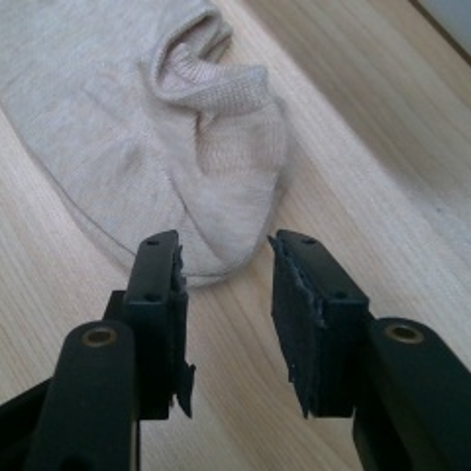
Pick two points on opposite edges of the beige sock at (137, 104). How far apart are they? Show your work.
Real size ≈ 8.1 cm
Endpoints: (45, 165), (225, 47)
Apparent size = √((225 − 45)² + (165 − 47)²) = 215 px
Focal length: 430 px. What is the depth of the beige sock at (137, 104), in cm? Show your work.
Distance = focal length × real size ÷ apparent size = 430 × 8.1 ÷ 215 = 16.2 cm
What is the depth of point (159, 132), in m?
0.149
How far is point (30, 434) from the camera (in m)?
0.066
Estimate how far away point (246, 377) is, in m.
0.140
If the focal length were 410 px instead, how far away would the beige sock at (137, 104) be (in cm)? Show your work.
Distance = focal length × real size ÷ apparent size = 410 × 8.1 ÷ 215 = 15.4 cm
